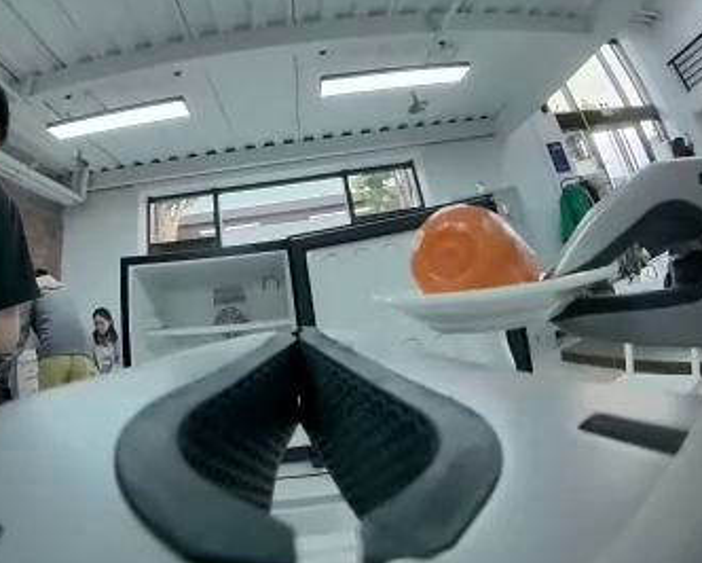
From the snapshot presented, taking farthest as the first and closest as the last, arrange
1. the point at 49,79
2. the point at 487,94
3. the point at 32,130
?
the point at 487,94 → the point at 32,130 → the point at 49,79

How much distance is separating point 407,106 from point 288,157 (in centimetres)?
146.6

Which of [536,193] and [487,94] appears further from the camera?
[536,193]

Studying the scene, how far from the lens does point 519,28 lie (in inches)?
72.83

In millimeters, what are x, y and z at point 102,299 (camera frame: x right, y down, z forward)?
(-2875, 397, 3199)

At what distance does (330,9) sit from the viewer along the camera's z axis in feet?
5.09

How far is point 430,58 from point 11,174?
4041mm

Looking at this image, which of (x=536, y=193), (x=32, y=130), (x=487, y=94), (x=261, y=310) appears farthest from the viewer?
(x=536, y=193)

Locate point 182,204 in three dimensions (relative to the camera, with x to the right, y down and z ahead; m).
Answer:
(-2.071, -0.871, 3.518)

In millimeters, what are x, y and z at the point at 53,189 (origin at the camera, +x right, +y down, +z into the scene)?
(-3062, -741, 2366)

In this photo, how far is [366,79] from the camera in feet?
6.26

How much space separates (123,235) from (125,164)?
88.2cm

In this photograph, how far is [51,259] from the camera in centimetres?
288.6

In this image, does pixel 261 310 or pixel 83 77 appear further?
pixel 83 77

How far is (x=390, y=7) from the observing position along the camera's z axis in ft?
5.33

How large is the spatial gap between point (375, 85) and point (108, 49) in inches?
76.44

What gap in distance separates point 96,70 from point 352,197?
304.5 centimetres

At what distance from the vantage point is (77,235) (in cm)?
308.8

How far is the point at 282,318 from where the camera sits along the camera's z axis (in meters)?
0.88

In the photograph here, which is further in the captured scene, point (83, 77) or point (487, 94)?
point (487, 94)

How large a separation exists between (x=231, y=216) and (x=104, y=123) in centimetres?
202.2

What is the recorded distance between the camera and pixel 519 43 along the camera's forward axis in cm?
218.8

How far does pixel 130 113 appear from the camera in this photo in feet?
5.42
